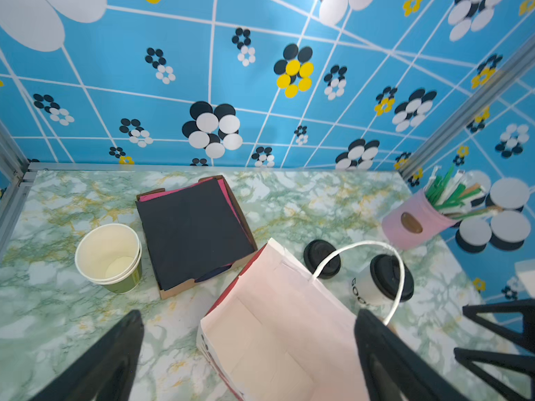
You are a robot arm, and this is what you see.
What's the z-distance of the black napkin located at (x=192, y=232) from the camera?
Approx. 19.6 inches
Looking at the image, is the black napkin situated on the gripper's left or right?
Left
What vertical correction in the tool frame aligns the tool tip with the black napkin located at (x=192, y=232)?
8.3 inches down
